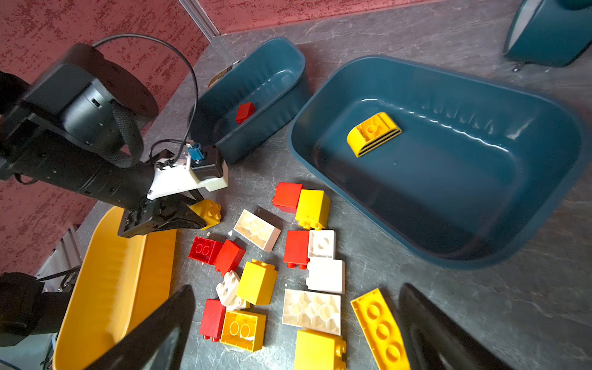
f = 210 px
Is the width of the yellow brick at pixel (315, 202) greater than 0.7 inches? Write 1 for yes and 0 for no.
1
Horizontally in the photo, is the path from the red lego at pixel (214, 311) to the yellow brick at pixel (315, 202) to the right or to the left?
right
To get the red lego at pixel (214, 311) to the yellow brick at pixel (315, 202), which way does it have to go in the frame: down or up?
up
